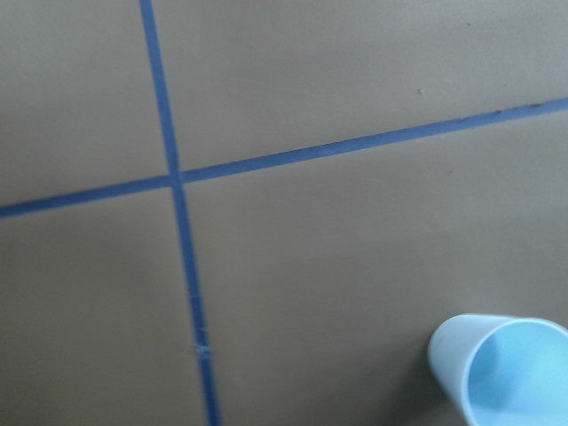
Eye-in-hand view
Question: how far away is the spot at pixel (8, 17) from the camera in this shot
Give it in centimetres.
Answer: around 34.2cm

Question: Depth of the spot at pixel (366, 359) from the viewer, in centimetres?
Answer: around 31.6cm

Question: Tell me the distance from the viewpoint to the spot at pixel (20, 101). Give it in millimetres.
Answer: around 335mm

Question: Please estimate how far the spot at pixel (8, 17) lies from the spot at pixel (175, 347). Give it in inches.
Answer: around 12.1in

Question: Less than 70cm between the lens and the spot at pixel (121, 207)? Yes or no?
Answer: yes

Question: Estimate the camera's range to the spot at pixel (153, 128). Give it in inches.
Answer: around 13.1in

